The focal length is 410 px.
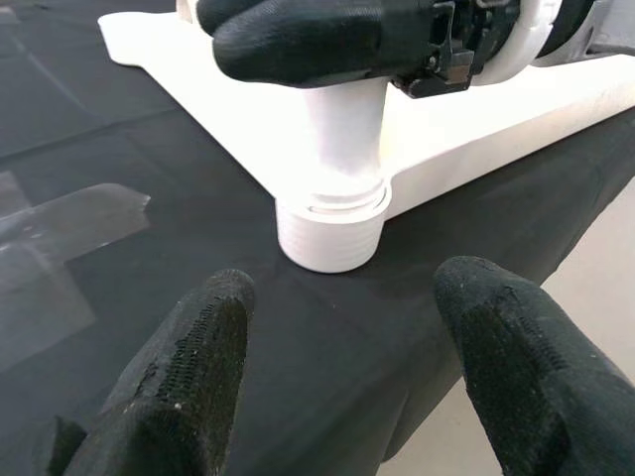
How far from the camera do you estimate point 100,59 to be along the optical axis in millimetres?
408

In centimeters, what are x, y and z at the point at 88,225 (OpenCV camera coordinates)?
(-13.7, -0.7, 23.4)

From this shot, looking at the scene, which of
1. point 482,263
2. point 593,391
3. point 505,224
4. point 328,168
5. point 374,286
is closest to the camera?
point 593,391

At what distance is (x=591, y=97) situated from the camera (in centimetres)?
30.1

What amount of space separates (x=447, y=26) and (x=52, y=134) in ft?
0.99

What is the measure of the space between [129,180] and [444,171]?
7.99 inches

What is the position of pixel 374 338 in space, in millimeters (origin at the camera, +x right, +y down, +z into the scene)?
(24, 46, 184)

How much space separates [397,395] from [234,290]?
0.358 feet

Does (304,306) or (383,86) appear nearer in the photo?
(383,86)

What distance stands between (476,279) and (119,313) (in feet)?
0.55

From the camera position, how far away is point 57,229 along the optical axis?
0.23 m

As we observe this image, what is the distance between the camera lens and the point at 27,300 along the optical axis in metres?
0.19

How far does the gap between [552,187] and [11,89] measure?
453 millimetres

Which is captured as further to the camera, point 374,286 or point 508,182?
point 508,182

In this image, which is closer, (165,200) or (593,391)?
(593,391)

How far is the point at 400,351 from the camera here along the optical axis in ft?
0.59

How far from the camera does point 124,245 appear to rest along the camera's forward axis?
0.734 feet

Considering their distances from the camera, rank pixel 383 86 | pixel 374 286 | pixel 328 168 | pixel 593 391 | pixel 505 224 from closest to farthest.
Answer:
pixel 593 391 → pixel 383 86 → pixel 328 168 → pixel 374 286 → pixel 505 224

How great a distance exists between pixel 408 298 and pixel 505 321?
133 mm

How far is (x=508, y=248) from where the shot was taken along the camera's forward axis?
9.48 inches

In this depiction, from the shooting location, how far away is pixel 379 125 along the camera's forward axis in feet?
0.54

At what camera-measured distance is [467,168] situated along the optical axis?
0.25m

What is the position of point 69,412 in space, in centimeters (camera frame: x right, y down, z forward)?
(-9.6, 6.6, 15.2)
